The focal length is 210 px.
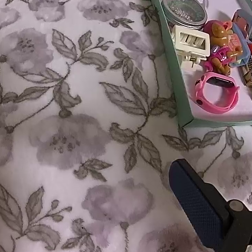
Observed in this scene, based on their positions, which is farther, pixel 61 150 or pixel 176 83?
pixel 176 83

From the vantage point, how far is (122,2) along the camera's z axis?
28.5 centimetres

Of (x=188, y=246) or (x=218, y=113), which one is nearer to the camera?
(x=188, y=246)

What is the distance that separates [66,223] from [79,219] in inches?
0.51

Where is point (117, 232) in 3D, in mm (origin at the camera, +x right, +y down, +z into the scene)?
(-4, 103, 188)

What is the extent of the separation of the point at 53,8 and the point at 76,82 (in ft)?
0.431

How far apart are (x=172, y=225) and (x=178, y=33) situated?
21.9cm

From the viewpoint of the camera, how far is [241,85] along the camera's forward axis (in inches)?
10.82

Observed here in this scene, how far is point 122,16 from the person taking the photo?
0.902 ft

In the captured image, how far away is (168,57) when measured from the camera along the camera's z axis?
0.253 m

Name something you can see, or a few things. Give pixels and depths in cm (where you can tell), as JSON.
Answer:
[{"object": "teal tray", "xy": [181, 101], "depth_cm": 22.7}, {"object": "pink watch band", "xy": [216, 93]}]

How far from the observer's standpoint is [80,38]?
0.249 m

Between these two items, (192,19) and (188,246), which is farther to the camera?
(192,19)

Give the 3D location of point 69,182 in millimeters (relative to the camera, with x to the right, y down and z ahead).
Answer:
(-52, 55, 194)

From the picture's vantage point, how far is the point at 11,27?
235 mm

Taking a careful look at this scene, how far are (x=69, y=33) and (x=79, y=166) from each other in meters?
0.168

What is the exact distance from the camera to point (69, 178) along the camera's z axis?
19.6cm

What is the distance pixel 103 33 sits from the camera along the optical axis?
0.848 feet
